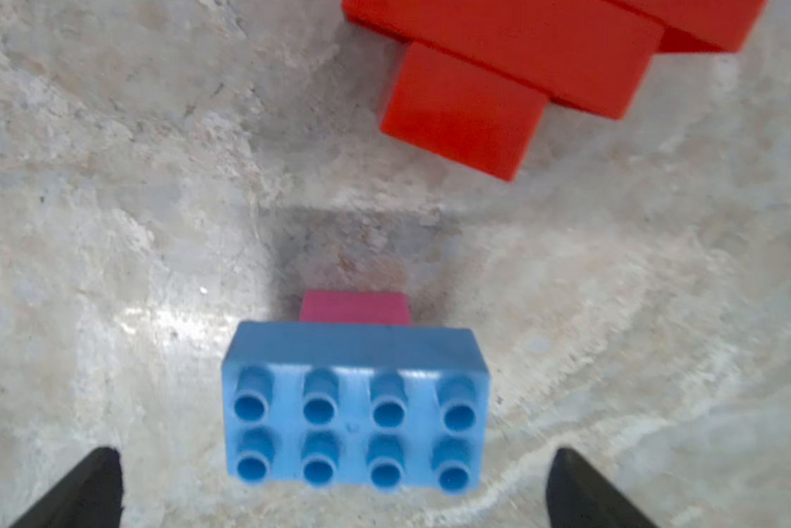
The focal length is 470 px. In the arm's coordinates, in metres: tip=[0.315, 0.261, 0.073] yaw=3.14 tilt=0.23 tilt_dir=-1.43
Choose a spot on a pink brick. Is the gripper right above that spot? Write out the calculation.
Pink brick: pixel (355, 307)
Where the gripper would land: (351, 409)
Error right in the picture ≈ 0.001 m
Error up in the picture ≈ 0.011 m
Picture right, in the arm's axes = (cos(yaw), sin(yaw)) = (cos(3.14), sin(3.14)) = (-1.000, 0.002)
Picture up, in the arm's axes = (-sin(yaw), cos(yaw)) = (-0.002, -1.000)
Move = error right · picture right + error up · picture up = 0.001 · (-1.000, 0.002) + 0.011 · (-0.002, -1.000) = (-0.001, -0.011) m
Goal = tip + move = (0.315, 0.261) + (-0.001, -0.011) = (0.314, 0.250) m
Distance to move = √((-0.001)² + (-0.011)²) = 0.011 m
Lined up (within 0.02 m)? 0.011 < 0.02, so yes
